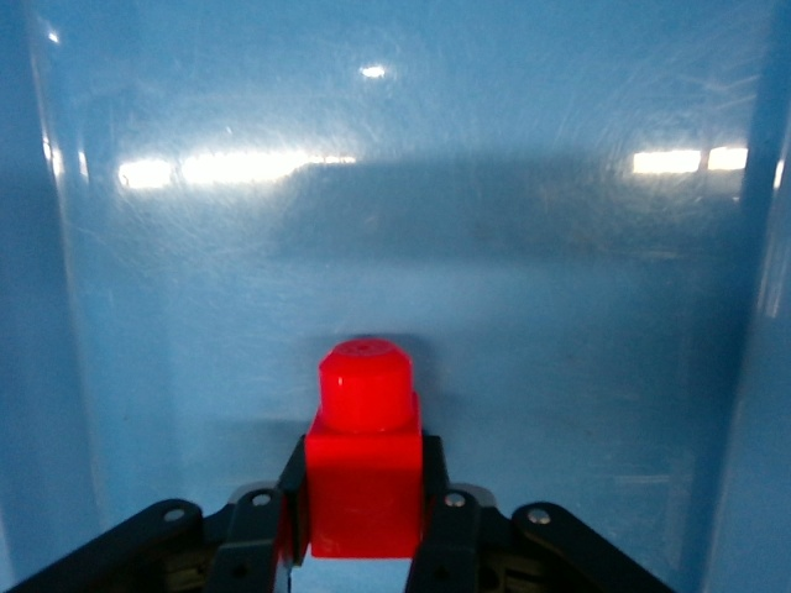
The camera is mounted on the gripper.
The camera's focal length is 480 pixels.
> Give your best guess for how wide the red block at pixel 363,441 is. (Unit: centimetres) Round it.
Approx. 3 cm
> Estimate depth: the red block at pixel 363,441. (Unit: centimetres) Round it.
Approx. 13 cm
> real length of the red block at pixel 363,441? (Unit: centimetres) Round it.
Approx. 6 cm
